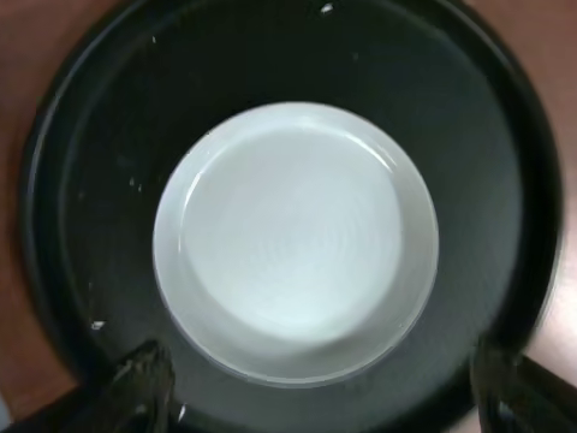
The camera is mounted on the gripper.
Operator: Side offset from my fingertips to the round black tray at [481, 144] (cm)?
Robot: right 11.3
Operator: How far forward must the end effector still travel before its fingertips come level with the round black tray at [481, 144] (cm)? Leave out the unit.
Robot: 20.5
